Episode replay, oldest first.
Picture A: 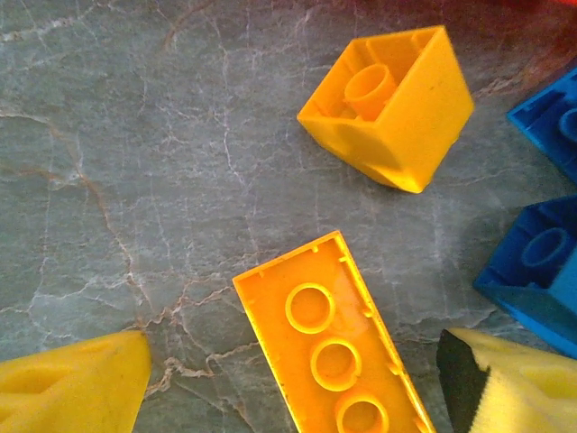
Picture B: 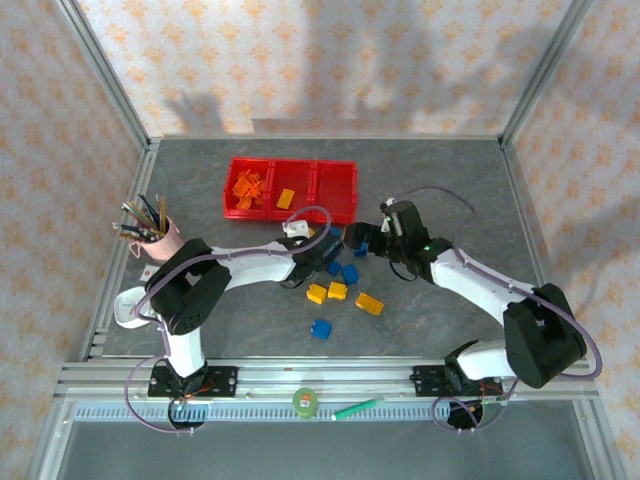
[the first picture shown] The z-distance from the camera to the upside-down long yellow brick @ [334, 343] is 9.2 centimeters.
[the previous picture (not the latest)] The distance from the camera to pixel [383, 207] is 11.1 centimeters.
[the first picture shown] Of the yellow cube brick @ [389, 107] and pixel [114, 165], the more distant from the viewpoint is pixel [114, 165].
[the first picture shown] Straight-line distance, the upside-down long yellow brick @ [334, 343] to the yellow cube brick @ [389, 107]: 6.0 centimeters.
